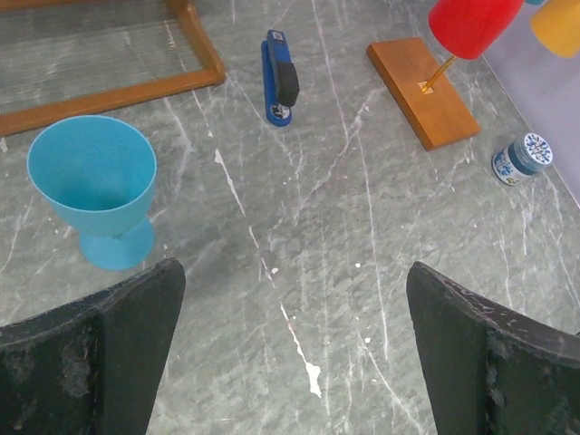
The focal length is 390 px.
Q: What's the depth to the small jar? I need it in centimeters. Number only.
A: 62.2
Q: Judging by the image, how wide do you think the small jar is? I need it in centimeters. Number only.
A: 6.0
